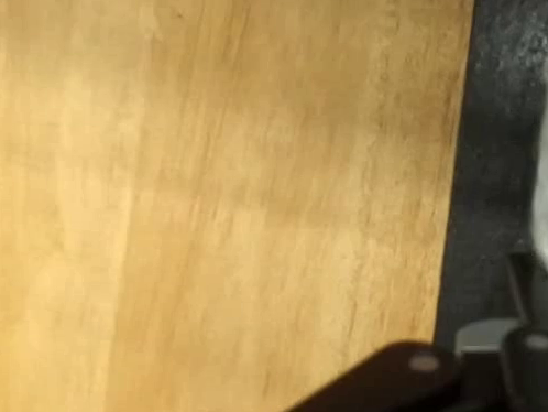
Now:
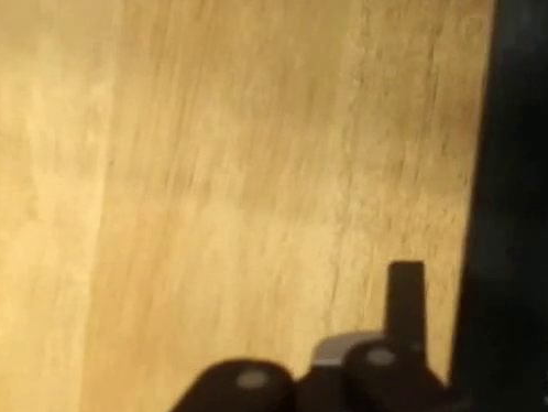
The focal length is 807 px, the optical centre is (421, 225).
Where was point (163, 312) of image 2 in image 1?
[185, 342]
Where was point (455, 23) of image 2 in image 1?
hidden
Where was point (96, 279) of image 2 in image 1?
[120, 309]
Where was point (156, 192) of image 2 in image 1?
[180, 226]
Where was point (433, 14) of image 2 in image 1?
[450, 63]
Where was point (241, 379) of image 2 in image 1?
on the gripper
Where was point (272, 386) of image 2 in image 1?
on the gripper
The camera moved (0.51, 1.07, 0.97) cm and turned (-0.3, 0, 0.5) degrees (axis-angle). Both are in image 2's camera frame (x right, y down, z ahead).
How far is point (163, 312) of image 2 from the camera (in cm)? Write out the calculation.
Same point in image 1: (185, 342)
Lens distortion: small
With the camera's turn undone = (185, 342) rotated by (0.3, 0, -0.5) degrees = (186, 340)
Disparity in y = 340 - 312 = 28 px
Pixels from centre = 340 - 225 = 115 px
Depth = (focal length * move down - pixels from centre * move ahead) / disparity = (807 * 1.07 - 115 * 0.97) / 28 = (863.49 - 111.55) / 28 = 751.94 / 28 = 26.9 cm
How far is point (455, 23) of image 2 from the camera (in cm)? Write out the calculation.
Same point in image 1: hidden, so can't triangulate
Depth by eye: about 23.3 cm
